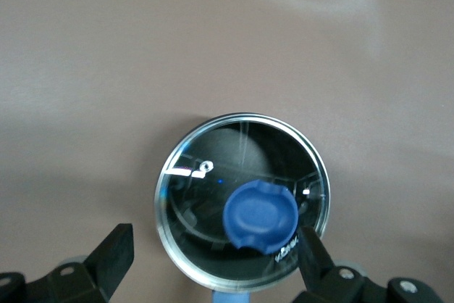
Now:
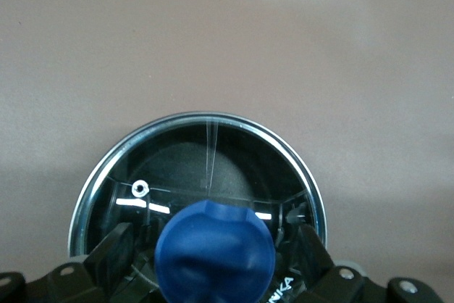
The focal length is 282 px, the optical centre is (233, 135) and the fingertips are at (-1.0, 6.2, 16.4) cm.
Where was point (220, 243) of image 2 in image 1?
[263, 207]
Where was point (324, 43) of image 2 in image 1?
[342, 52]
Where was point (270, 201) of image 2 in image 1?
[287, 178]
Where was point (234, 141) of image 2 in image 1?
[265, 132]
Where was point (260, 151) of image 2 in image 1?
[284, 142]
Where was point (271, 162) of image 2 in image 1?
[292, 151]
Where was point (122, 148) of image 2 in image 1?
[191, 137]
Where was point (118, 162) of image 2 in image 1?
[188, 146]
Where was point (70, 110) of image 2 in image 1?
[137, 97]
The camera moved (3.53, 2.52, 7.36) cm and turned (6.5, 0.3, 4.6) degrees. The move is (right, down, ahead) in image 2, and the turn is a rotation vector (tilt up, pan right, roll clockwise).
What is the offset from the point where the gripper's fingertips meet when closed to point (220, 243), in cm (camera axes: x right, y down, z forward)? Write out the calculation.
In image 1: (263, 207)
Lens distortion: small
With the camera's turn undone = (263, 207) rotated by (-6.5, -0.3, -4.6) degrees = (270, 239)
Disparity in x = 270 - 220 = 50 px
Pixels from centre = 270 - 233 = 37 px
Depth = (focal length × move right - pixels from centre × move ahead) / disparity = (282 × 3.53 - 37 × 7.36) / 50 = (995.46 - 272.32) / 50 = 723.14 / 50 = 14.5 cm
Right of the camera = (x - centre x) × depth / focal length = (220 - 233) × 14.5 / 282 = -0.7 cm
Down from the camera = (y - centre y) × depth / focal length = (243 - 135) × 14.5 / 282 = 5.6 cm
From the fingertips = (right, down, depth) - fingertips = (-0.7, 5.6, 14.5) - (-1.0, 6.2, 16.4) = (0.3, -0.6, -1.9) cm
Would the fingertips close on that exact spot? yes
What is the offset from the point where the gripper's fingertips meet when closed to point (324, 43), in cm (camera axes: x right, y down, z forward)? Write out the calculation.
In image 1: (342, 52)
Lens distortion: small
With the camera's turn undone = (342, 52) rotated by (-6.5, -0.3, -4.6) degrees = (332, 78)
Disparity in y = 78 - 43 = 35 px
Pixels from centre = 78 - 135 = -57 px
Depth = (focal length × move down - pixels from centre × move ahead) / disparity = (282 × 2.52 - (-57) × 7.36) / 35 = (710.64 - (-419.52)) / 35 = 1130.16 / 35 = 32.3 cm
Right of the camera = (x - centre x) × depth / focal length = (324 - 233) × 32.3 / 282 = 10.4 cm
Down from the camera = (y - centre y) × depth / focal length = (43 - 135) × 32.3 / 282 = -10.5 cm
From the fingertips = (right, down, depth) - fingertips = (10.4, -10.5, 32.3) - (-1.0, 6.2, 16.4) = (11.4, -16.7, 15.9) cm
Would the fingertips close on that exact spot? no
